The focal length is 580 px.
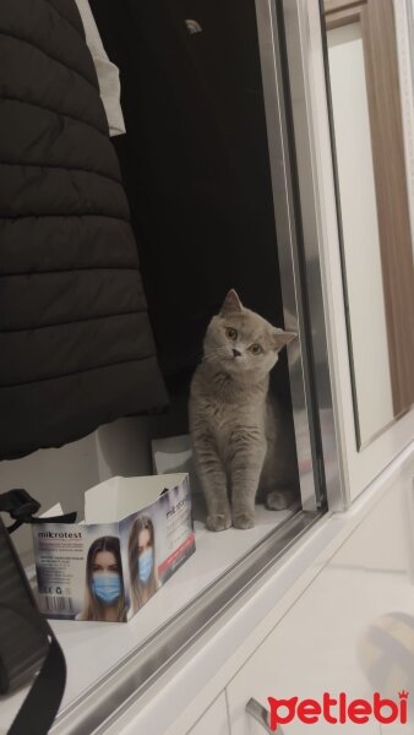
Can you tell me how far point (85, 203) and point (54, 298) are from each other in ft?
0.40

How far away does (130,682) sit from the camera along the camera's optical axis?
53 centimetres

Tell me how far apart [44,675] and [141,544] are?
21cm

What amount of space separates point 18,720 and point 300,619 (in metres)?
0.39

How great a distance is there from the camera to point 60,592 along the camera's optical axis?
0.65 metres

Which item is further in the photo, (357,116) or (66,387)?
(357,116)

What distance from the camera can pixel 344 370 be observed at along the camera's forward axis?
973 mm

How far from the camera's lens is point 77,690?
1.70 ft

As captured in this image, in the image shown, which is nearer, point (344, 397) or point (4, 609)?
point (4, 609)

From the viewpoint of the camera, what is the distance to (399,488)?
3.83 feet

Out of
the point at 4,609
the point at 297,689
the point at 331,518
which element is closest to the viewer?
the point at 4,609

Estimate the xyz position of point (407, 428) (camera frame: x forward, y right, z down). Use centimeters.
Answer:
(128, 44, 13)

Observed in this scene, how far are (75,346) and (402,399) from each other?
2.86ft

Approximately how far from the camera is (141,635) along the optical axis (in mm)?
613

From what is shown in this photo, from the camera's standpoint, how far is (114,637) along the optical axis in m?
0.61

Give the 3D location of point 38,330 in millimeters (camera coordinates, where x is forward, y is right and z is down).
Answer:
(609, -176, -39)

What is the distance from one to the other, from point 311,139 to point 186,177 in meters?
0.24

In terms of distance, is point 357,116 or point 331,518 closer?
point 331,518

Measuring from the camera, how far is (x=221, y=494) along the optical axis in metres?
0.95

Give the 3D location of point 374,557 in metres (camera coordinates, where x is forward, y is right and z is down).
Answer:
(1.00, 0.29, 0.33)

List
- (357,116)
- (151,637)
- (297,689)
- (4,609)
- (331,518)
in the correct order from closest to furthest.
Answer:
(4,609), (151,637), (297,689), (331,518), (357,116)

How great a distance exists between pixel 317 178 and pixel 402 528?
27.6 inches

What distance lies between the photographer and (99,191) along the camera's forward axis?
0.68m
